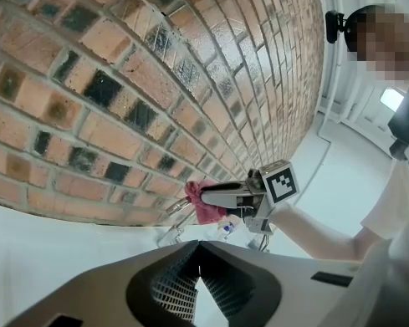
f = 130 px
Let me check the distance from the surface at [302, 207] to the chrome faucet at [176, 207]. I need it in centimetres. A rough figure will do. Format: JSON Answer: {"estimate_cm": 165}
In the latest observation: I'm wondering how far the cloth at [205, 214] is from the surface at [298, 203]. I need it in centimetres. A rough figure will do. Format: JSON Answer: {"estimate_cm": 159}
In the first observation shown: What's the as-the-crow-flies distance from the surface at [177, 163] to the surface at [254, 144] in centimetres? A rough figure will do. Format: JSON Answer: {"estimate_cm": 39}
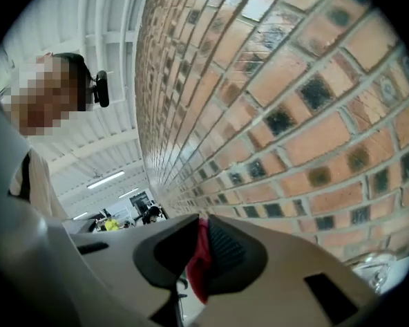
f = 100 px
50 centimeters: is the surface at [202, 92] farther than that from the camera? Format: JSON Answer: {"estimate": false}
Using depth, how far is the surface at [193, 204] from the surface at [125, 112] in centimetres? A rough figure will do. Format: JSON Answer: {"estimate_cm": 216}
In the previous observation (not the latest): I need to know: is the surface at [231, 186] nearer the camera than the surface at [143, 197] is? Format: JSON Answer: {"estimate": true}
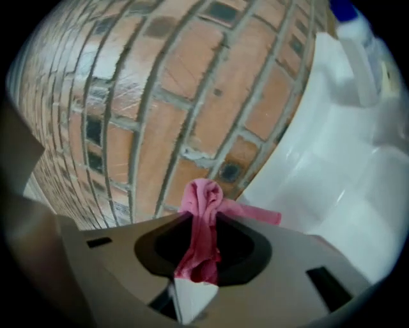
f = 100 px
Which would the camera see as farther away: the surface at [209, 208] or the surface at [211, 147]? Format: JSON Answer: {"estimate": "surface at [211, 147]"}
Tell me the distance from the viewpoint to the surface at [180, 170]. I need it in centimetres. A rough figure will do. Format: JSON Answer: {"estimate_cm": 15}
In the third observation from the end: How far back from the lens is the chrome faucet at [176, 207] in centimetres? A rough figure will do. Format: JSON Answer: {"estimate_cm": 28}
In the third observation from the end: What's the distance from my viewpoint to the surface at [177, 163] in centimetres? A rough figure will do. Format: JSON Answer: {"estimate_cm": 33}
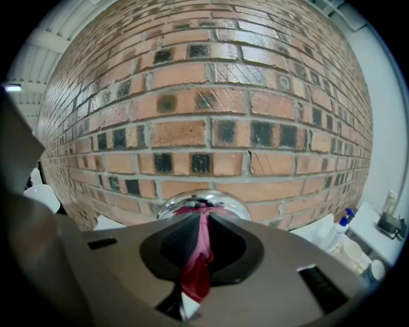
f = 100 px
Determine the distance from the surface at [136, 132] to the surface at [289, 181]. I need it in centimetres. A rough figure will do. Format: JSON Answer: {"estimate_cm": 37}
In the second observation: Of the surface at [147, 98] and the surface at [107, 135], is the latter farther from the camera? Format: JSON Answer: {"estimate": true}
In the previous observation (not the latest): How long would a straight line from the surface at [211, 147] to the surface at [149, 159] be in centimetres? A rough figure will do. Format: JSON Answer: {"estimate_cm": 10}
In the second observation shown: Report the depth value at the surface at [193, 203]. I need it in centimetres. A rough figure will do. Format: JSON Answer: {"estimate_cm": 66}
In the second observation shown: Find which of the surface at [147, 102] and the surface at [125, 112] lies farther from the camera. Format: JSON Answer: {"estimate": "surface at [125, 112]"}
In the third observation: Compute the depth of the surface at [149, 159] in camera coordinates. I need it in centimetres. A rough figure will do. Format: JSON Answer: {"estimate_cm": 14}
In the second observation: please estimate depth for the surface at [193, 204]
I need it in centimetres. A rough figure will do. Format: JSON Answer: {"estimate_cm": 69}
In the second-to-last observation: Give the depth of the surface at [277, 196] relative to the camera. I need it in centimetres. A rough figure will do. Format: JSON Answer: {"estimate_cm": 14}
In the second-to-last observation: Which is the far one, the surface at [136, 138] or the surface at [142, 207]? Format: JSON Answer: {"estimate": "surface at [142, 207]"}
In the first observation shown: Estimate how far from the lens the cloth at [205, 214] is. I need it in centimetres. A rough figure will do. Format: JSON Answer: {"estimate_cm": 26}
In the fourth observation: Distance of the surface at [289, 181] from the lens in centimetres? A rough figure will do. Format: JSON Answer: {"estimate_cm": 19}
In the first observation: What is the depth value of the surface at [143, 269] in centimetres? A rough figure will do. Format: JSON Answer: {"estimate_cm": 5}
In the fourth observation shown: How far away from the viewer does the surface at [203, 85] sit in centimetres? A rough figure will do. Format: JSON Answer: {"estimate_cm": 15}
